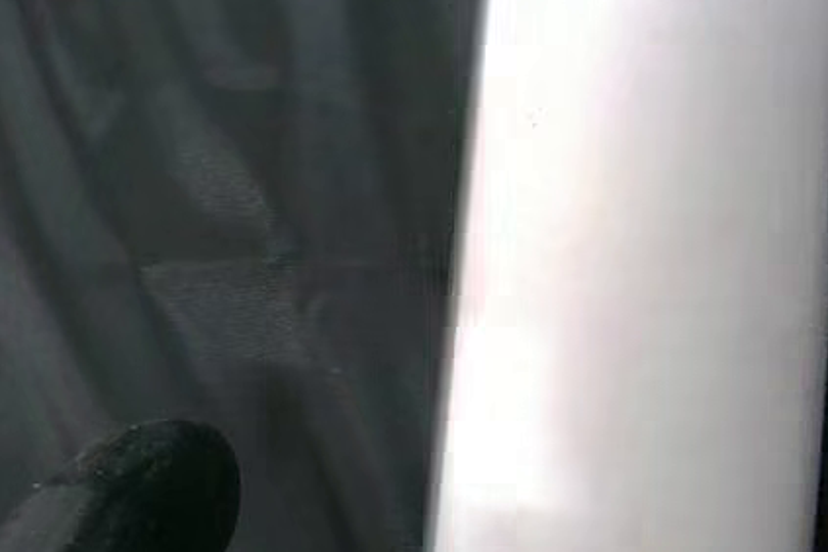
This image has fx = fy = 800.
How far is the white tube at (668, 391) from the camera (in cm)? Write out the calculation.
True size ~ 3.6 cm
Opposite edges: (451, 376), (820, 403)
Size in pixels = sqrt((820 - 451)**2 + (403 - 376)**2) = 370 px
Depth = focal length * true size / size in pixels = 800 * 3.6 / 370 = 7.8 cm
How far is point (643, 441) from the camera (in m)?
0.074
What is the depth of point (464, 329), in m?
0.086
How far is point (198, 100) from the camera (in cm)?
14.1
